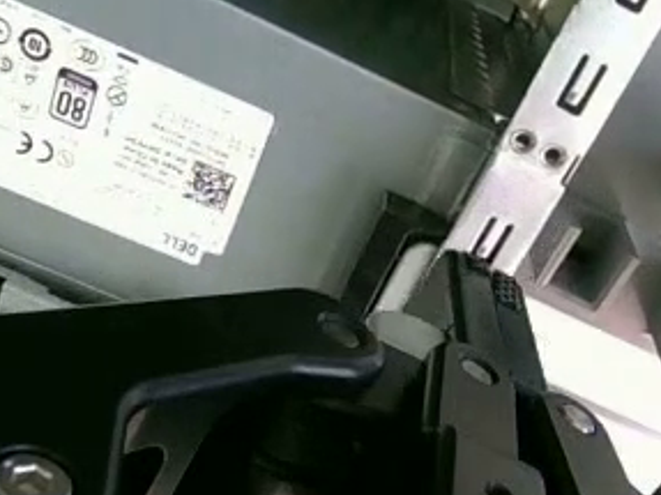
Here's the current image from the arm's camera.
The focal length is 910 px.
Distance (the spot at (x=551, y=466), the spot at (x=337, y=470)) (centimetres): 2.7
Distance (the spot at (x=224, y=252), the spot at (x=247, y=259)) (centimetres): 0.6
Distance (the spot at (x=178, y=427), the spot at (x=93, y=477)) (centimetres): 1.9
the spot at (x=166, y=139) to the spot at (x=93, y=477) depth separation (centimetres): 13.5
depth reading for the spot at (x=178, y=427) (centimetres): 9.4
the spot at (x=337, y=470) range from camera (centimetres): 11.0
